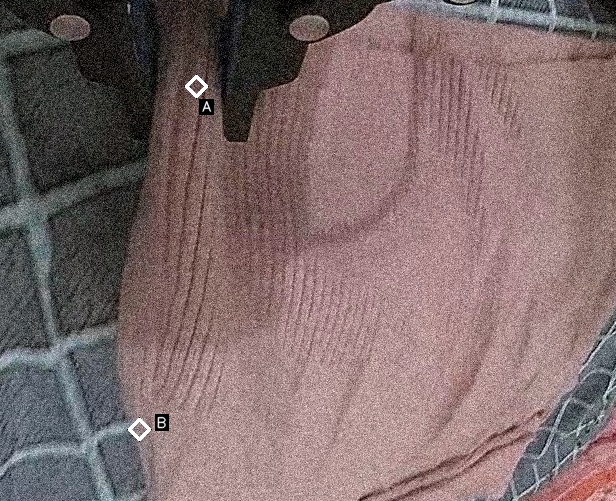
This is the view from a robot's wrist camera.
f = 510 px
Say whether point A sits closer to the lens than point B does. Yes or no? Yes.
